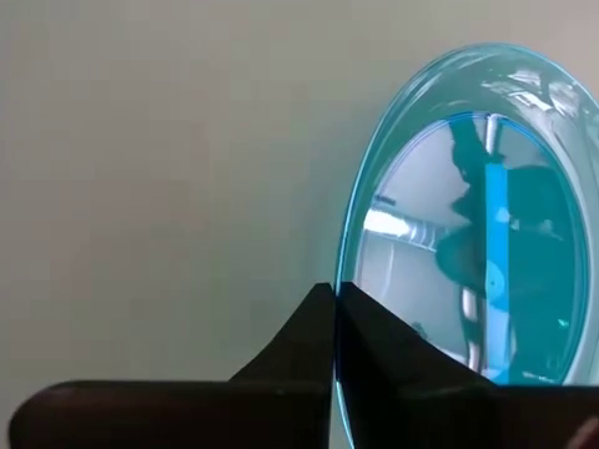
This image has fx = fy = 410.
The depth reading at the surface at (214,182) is 0.112 metres.
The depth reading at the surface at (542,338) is 0.165 metres.
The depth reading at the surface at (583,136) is 0.176 metres.
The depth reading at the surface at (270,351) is 0.067 metres.
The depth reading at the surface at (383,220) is 0.141 metres.
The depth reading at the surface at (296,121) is 0.122 metres.
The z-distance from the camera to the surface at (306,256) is 0.122 metres.
